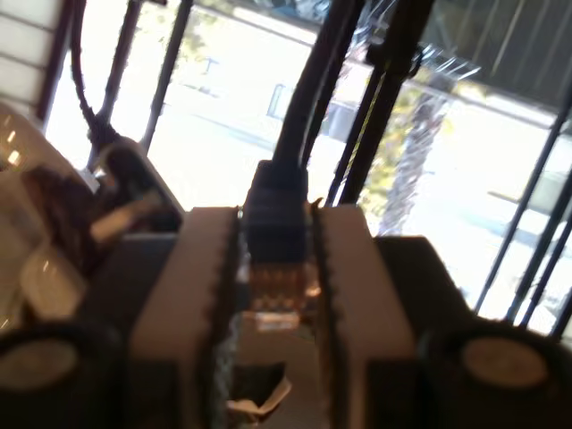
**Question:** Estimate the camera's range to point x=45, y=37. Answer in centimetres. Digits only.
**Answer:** 288.0

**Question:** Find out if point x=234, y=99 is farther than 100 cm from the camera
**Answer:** Yes

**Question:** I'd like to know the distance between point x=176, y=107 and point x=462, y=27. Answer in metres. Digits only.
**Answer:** 1.362

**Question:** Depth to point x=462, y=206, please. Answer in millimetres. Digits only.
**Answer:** 2518

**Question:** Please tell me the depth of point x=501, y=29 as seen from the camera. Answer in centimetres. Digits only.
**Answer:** 238.0

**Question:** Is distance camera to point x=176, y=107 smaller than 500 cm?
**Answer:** Yes

